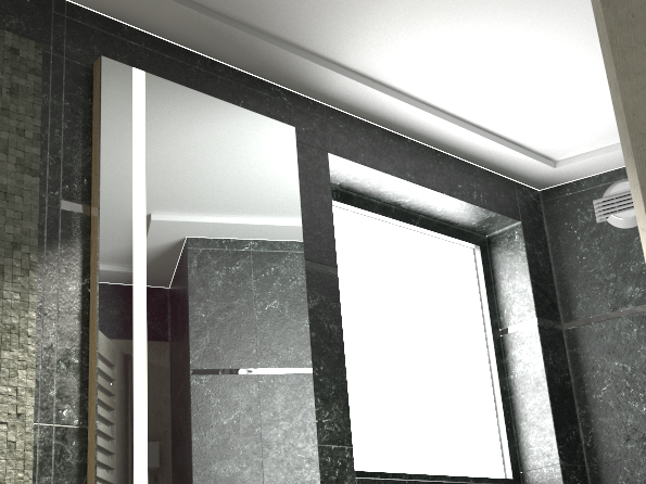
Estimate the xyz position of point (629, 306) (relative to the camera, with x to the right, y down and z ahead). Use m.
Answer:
(1.21, 0.25, 3.68)

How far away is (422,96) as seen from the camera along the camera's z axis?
329 cm

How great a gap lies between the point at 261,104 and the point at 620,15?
1385 millimetres

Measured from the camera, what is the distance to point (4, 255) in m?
2.26

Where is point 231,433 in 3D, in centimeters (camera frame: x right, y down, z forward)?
(-23, 50, 246)

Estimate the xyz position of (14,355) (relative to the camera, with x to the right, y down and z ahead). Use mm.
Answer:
(-697, 258, 2191)

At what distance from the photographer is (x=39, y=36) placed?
2.54 meters

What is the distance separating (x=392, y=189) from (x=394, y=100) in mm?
366

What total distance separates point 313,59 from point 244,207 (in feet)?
1.87

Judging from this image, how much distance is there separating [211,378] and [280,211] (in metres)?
0.61

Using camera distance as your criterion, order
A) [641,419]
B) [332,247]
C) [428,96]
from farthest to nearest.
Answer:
[641,419] → [428,96] → [332,247]

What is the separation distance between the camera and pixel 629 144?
5.87ft

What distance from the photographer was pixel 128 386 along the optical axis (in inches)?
90.9

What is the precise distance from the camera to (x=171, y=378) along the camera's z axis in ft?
7.87

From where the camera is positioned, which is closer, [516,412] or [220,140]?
[220,140]

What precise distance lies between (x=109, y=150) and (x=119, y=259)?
0.99ft

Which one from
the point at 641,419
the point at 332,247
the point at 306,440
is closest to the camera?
the point at 306,440

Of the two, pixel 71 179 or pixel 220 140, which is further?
pixel 220 140

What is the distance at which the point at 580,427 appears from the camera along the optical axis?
3.64 meters

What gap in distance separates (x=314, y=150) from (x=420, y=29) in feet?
1.72

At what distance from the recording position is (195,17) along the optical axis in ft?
9.03

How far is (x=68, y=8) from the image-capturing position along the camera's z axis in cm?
264

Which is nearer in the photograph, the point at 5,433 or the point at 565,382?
the point at 5,433
